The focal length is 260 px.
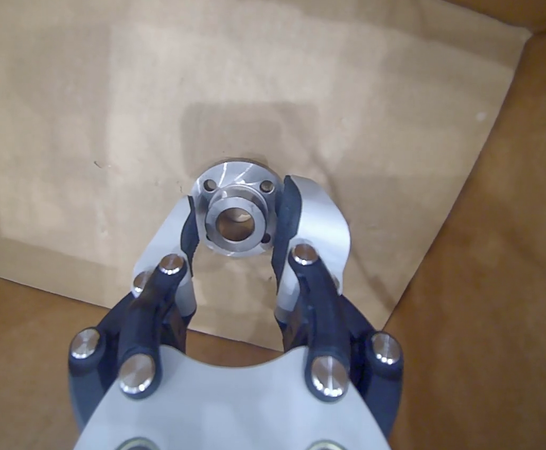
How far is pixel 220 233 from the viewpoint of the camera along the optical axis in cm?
12.8

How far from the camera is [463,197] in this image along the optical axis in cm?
13.9

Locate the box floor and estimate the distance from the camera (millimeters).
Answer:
[72,90], 112 millimeters

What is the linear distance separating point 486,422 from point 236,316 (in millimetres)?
134

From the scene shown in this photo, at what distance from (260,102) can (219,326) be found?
151 millimetres

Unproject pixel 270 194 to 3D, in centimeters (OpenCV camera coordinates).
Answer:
(-0.3, -1.5, 12.5)

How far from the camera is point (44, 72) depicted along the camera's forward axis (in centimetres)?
10.8

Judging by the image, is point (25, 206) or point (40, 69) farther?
point (25, 206)

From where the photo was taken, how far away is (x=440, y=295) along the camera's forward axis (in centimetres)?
14.3

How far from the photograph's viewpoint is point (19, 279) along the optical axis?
0.167 metres

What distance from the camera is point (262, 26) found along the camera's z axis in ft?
0.340

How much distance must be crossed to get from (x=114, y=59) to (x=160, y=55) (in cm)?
2.5

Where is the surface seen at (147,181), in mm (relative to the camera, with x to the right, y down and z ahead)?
(-73, -24, 135)

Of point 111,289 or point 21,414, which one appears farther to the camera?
point 111,289

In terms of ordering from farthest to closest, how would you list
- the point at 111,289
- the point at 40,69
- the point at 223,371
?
the point at 111,289 → the point at 40,69 → the point at 223,371

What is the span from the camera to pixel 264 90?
11.6 centimetres

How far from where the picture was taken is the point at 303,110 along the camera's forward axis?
12.0cm

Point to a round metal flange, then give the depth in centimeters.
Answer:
(234,183), 12.4 centimeters

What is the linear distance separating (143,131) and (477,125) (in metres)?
0.171
